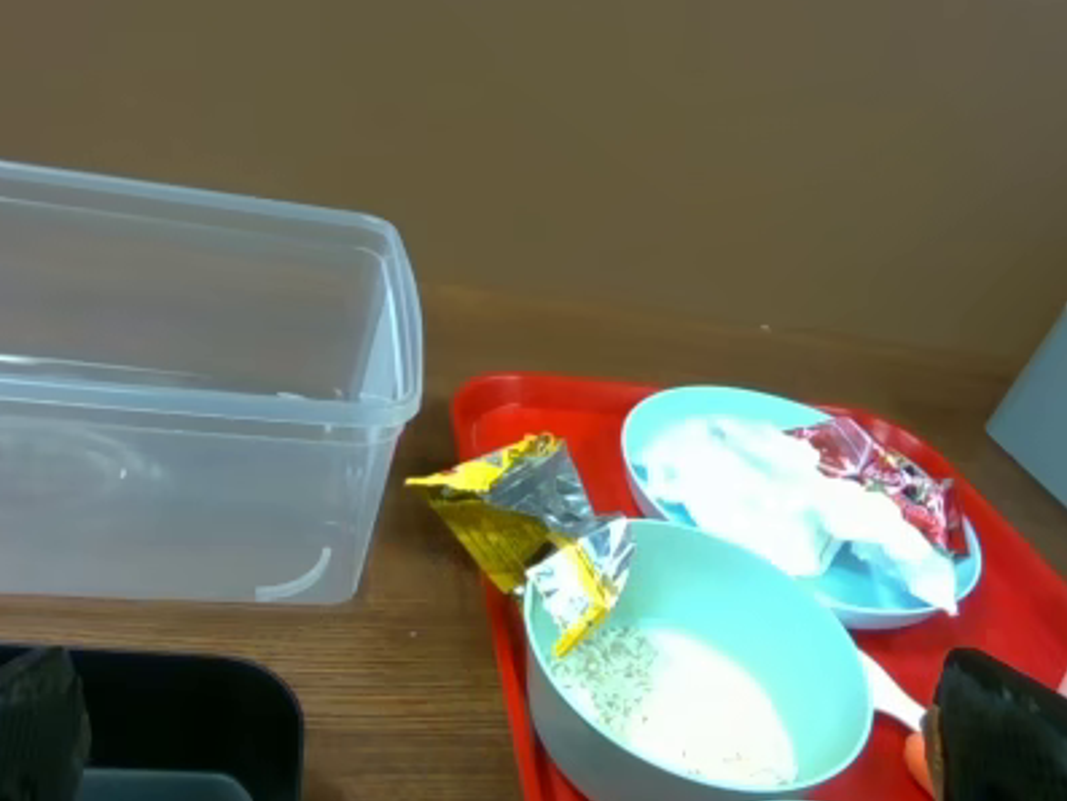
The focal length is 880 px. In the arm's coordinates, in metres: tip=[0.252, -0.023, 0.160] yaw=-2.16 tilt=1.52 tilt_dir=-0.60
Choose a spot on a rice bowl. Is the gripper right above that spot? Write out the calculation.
Rice bowl: at (702, 665)
Spot straight below the gripper: below the image
Gap right in the image ≈ 0.111 m
Gap up in the image ≈ 0.176 m
Image right, in the arm's axes = (cos(yaw), sin(yaw)) = (cos(-2.16), sin(-2.16)) = (-0.556, -0.831)
Image up, in the arm's axes = (-sin(yaw), cos(yaw)) = (0.831, -0.556)
Move = gap right · image right + gap up · image up = 0.111 · (-0.556, -0.831) + 0.176 · (0.831, -0.556) = (0.085, -0.190) m
Goal = tip + move = (0.252, -0.023) + (0.085, -0.190) = (0.337, -0.213) m
Distance to move = √(0.085² + (-0.190)²) = 0.208 m
Lined up (within 0.02 m)? 0.208 ≥ 0.02, so no
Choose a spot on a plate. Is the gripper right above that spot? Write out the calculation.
Plate: at (885, 598)
Spot straight below the gripper: below the image
Gap right in the image ≈ 0.204 m
Gap up in the image ≈ 0.226 m
Image right, in the arm's axes = (cos(yaw), sin(yaw)) = (cos(-2.16), sin(-2.16)) = (-0.556, -0.831)
Image up, in the arm's axes = (-sin(yaw), cos(yaw)) = (0.831, -0.556)
Move = gap right · image right + gap up · image up = 0.204 · (-0.556, -0.831) + 0.226 · (0.831, -0.556) = (0.074, -0.295) m
Goal = tip + move = (0.252, -0.023) + (0.074, -0.295) = (0.326, -0.318) m
Distance to move = √(0.074² + (-0.295)²) = 0.304 m
Lined up (within 0.02 m)? 0.304 ≥ 0.02, so no
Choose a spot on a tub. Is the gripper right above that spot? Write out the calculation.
Tub: at (33, 356)
Spot straight below the gripper: below the image
Gap right in the image ≈ -0.202 m
Gap up in the image ≈ 0.305 m
Image right, in the arm's axes = (cos(yaw), sin(yaw)) = (cos(-2.16), sin(-2.16)) = (-0.556, -0.831)
Image up, in the arm's axes = (-sin(yaw), cos(yaw)) = (0.831, -0.556)
Move = gap right · image right + gap up · image up = -0.202 · (-0.556, -0.831) + 0.305 · (0.831, -0.556) = (0.366, -0.002) m
Goal = tip + move = (0.252, -0.023) + (0.366, -0.002) = (0.618, -0.025) m
Distance to move = √(0.366² + (-0.002)²) = 0.366 m
Lined up (within 0.02 m)? 0.366 ≥ 0.02, so no
